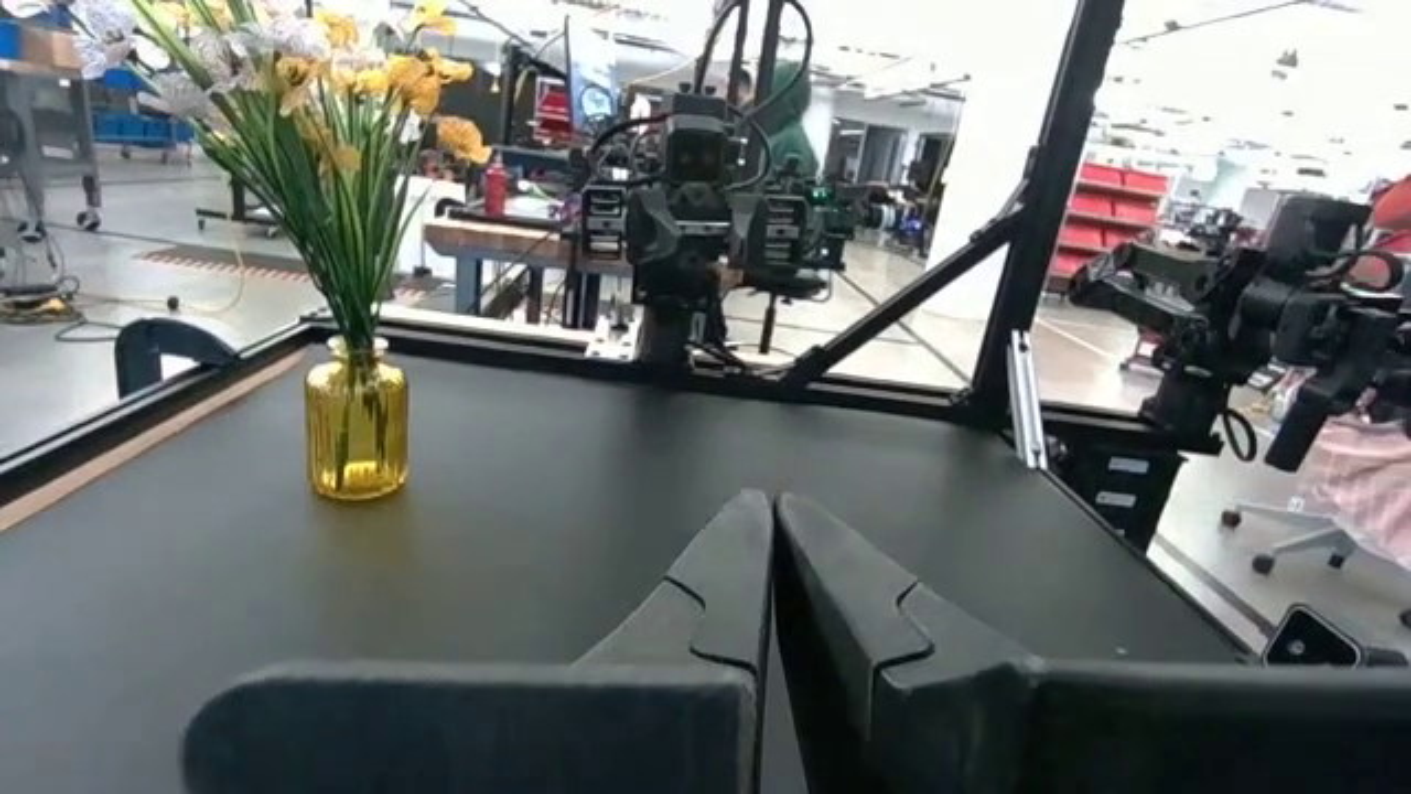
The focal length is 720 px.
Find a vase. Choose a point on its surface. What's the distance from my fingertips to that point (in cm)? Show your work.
Where the fingertips would meet: at (776, 528), depth: about 11.0 cm
Vase: at (356, 384), depth: about 45.2 cm
Ahead = object depth - fingertip depth = 45.2 - 11.0 = 34.2 cm
Right of the fingertips: about -23.5 cm
Down from the fingertips: about -3.1 cm
Straight-line distance = sqrt(ahead^2 + right^2 + down^2) = sqrt(34.2^2 + (-23.5)^2 + (-3.1)^2) = 41.6 cm
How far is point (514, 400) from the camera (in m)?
0.675
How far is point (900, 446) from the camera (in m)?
0.698
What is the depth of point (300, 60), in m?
0.319
